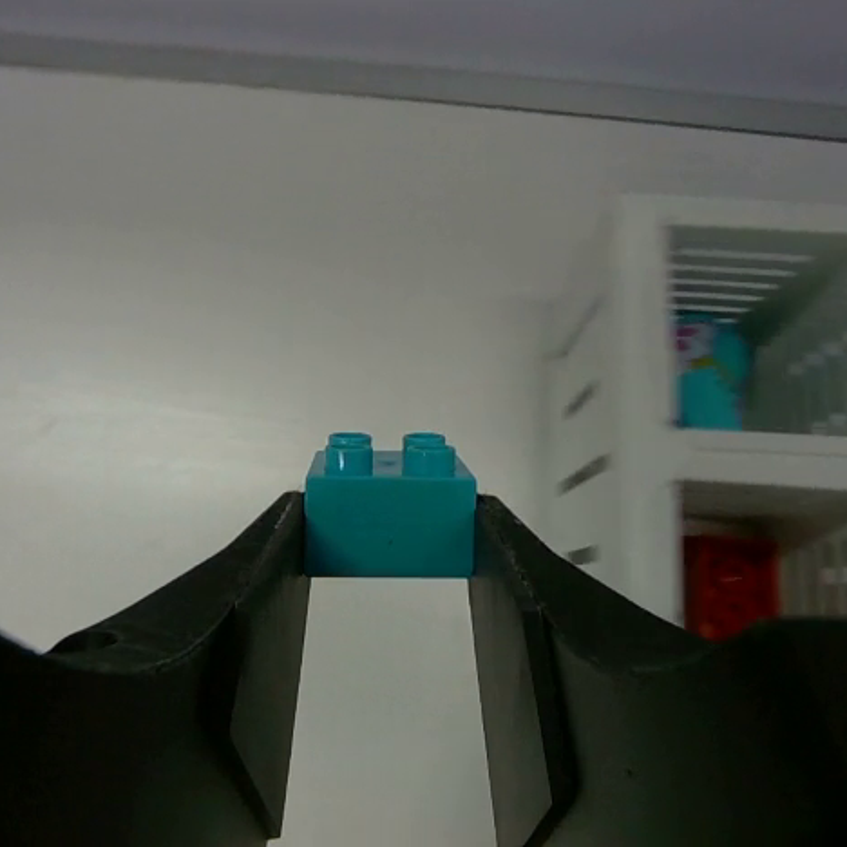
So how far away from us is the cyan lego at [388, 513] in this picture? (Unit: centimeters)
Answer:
13.4 cm
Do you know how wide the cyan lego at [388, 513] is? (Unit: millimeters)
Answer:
32 mm
